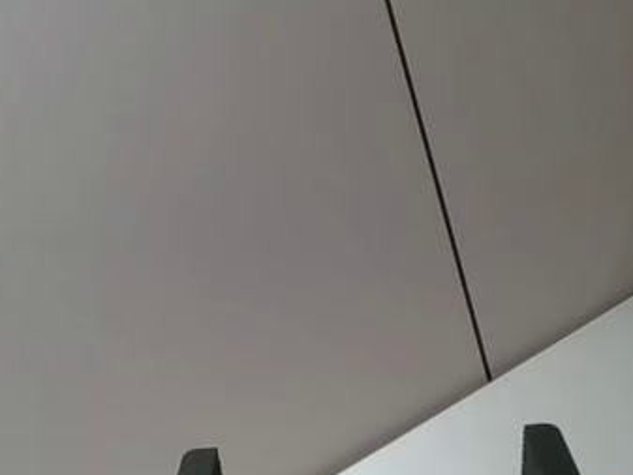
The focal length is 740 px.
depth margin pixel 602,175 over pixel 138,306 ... 146 mm
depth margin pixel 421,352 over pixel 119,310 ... 105 mm
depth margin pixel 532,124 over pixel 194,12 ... 126 mm
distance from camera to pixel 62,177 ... 448 mm
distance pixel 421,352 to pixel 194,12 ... 305 mm
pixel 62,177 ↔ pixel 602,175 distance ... 437 mm
